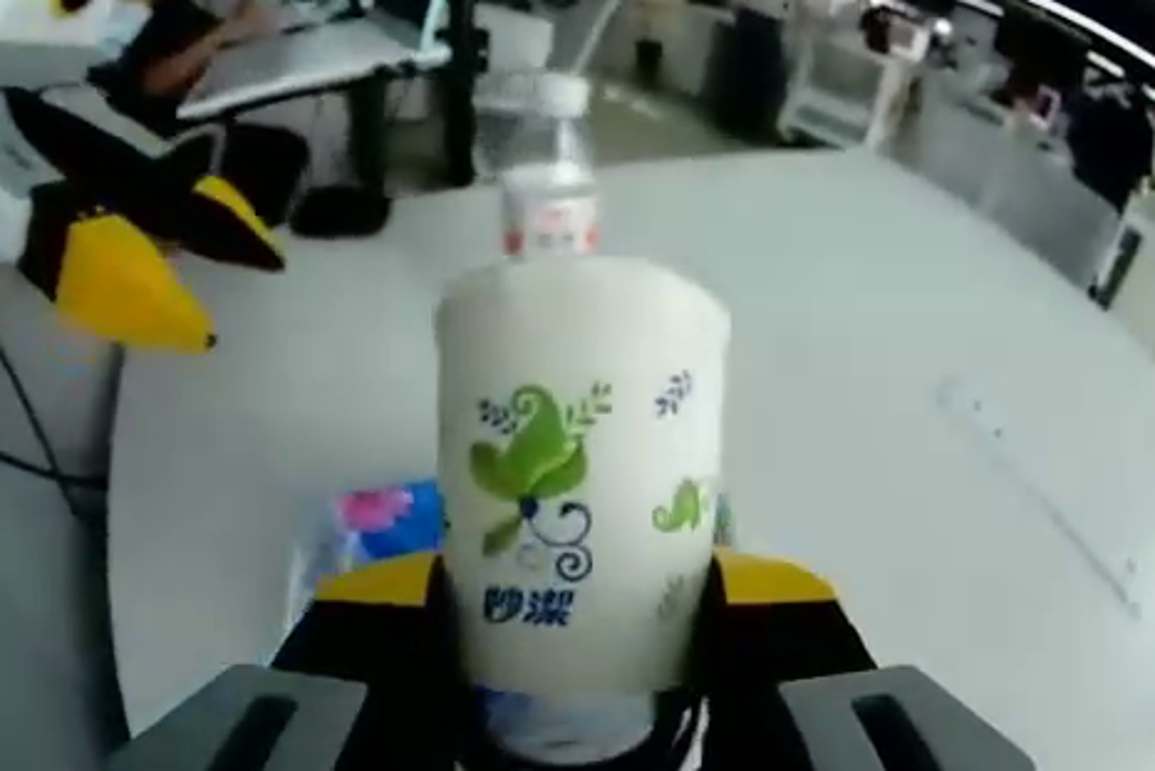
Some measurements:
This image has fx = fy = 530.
(1) Give your best guess for how wide the paper cup is. Give it in cm.
Solution: 5.4 centimeters
(2) At what distance from the camera does the paper cup appear (cm)?
Solution: It's 9.2 centimeters away.
